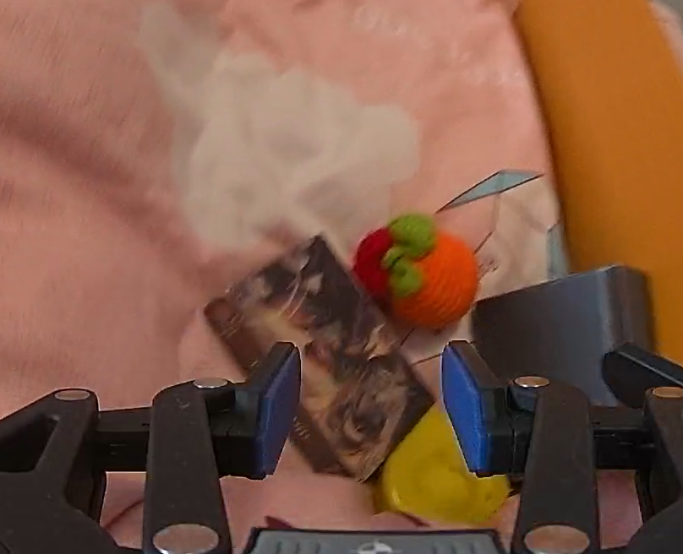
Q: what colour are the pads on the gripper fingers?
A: blue
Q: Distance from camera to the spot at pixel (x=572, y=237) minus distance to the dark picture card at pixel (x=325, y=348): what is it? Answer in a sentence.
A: The additional distance from the camera to the spot at pixel (x=572, y=237), beyond the dark picture card at pixel (x=325, y=348), is 6.8 centimeters.
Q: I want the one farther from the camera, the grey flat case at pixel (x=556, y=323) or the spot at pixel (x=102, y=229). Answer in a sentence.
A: For the grey flat case at pixel (x=556, y=323) versus the spot at pixel (x=102, y=229), the deeper object is the grey flat case at pixel (x=556, y=323).
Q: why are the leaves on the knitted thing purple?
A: They aren't purple, the leaves are green.
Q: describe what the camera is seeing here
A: A black gripper with blue pads on its fingers is over pink fabric with a pale patch on it. Around the fingers are a dark illustrated card, a red and orange knitted item with green leaves, a grey boxy object and something yellow. An orange-brown surface runs along the right side.
